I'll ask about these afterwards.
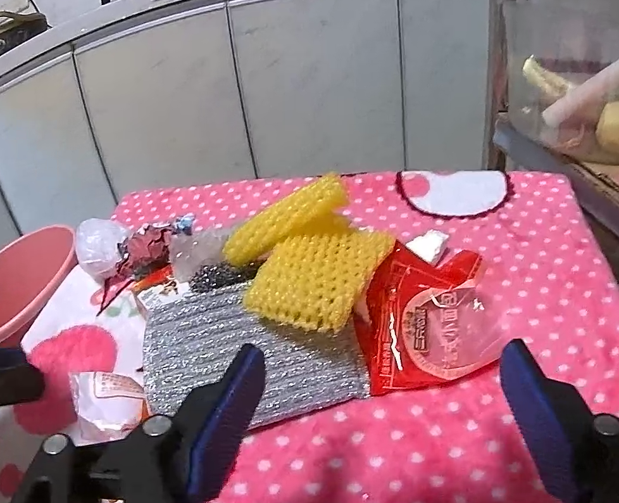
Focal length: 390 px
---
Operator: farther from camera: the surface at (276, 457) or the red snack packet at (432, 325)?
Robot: The red snack packet at (432, 325)
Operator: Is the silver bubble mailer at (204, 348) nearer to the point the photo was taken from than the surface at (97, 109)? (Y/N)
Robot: Y
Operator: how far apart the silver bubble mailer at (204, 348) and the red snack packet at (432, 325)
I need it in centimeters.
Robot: 13.5 centimetres
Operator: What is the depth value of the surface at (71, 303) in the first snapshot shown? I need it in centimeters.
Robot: 32.5 centimetres
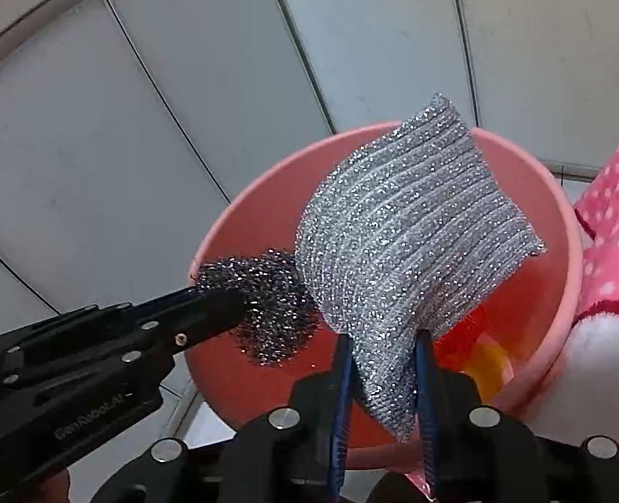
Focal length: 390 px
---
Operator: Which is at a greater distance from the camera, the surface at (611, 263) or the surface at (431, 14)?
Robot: The surface at (431, 14)
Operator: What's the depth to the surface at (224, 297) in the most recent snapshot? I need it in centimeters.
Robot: 17.2 centimetres
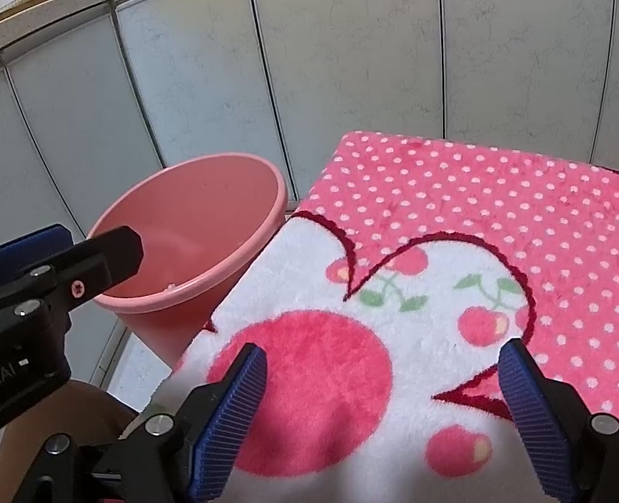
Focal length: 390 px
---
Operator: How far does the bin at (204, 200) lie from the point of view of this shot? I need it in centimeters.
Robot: 46.6 centimetres
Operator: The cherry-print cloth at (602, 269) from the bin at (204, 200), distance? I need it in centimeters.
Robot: 42.2 centimetres
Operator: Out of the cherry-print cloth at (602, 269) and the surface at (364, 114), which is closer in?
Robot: The cherry-print cloth at (602, 269)
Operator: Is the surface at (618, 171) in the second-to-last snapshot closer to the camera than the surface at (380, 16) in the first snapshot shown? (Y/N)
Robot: Y
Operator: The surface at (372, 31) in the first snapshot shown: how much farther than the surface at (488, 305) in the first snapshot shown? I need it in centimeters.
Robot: 55.5 centimetres
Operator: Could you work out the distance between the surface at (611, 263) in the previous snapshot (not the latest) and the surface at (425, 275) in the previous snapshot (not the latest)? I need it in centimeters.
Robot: 10.3 centimetres
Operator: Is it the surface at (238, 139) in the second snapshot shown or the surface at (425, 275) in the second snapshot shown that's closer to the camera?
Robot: The surface at (425, 275) in the second snapshot shown
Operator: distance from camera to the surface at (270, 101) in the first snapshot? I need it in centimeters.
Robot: 87.9 centimetres
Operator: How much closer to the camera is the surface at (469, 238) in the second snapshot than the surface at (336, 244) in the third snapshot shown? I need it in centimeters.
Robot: 17.6 centimetres
